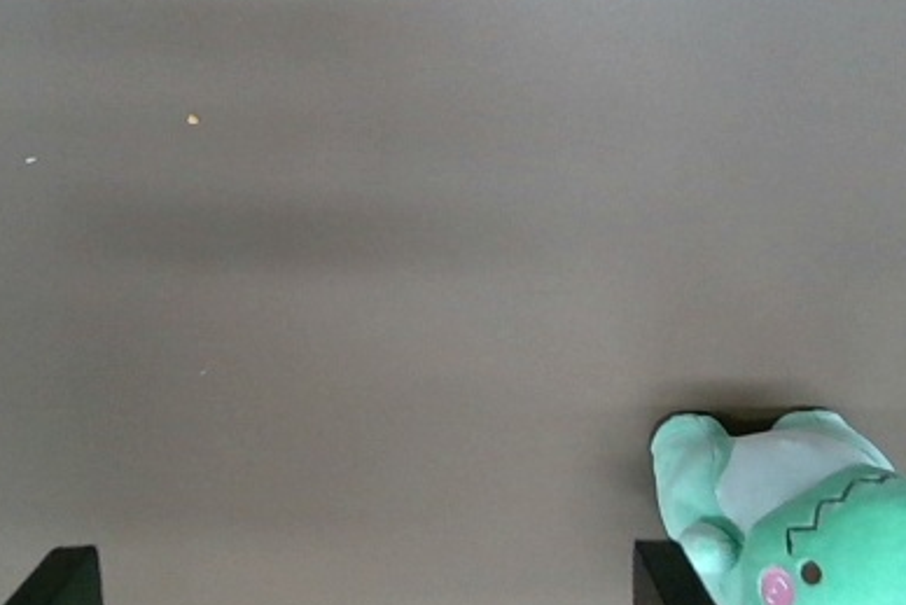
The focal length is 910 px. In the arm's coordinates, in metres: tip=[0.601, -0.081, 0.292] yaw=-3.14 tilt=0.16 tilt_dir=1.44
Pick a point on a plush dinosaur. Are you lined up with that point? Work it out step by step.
Plush dinosaur: pixel (830, 554)
Going straight down, the gripper lands at: (412, 188)
Error right in the picture ≈ 0.158 m
Error up in the picture ≈ -0.106 m
Picture right, in the arm's axes = (cos(yaw), sin(yaw)) = (cos(-3.14), sin(-3.14)) = (-1.000, -0.002)
Picture up, in the arm's axes = (-sin(yaw), cos(yaw)) = (0.002, -1.000)
Move = error right · picture right + error up · picture up = 0.158 · (-1.000, -0.002) + (-0.106) · (0.002, -1.000) = (-0.158, 0.106) m
New position = tip + move = (0.601, -0.081) + (-0.158, 0.106) = (0.443, 0.025) m
Length of the move = √((-0.158)² + 0.106²) = 0.190 m
Lined up (within 0.02 m)? 0.190 ≥ 0.02, so no
